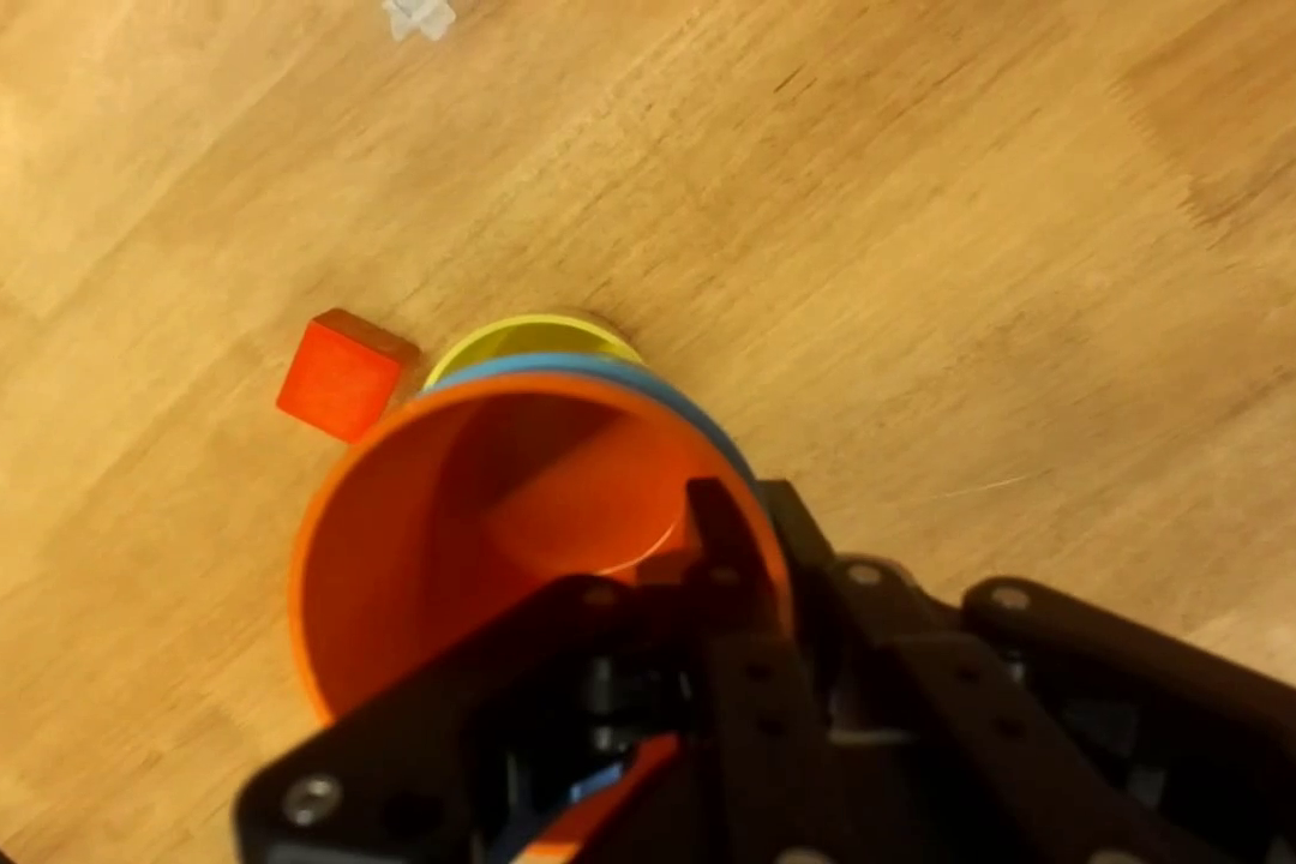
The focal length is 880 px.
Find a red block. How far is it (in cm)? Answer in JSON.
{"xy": [353, 358], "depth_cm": 31.3}
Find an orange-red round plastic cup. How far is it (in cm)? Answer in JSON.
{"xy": [508, 487], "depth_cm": 22.4}
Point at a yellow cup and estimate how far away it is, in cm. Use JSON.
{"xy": [551, 331], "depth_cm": 28.6}
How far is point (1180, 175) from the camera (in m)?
0.303
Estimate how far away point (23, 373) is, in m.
0.355
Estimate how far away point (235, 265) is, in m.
0.336
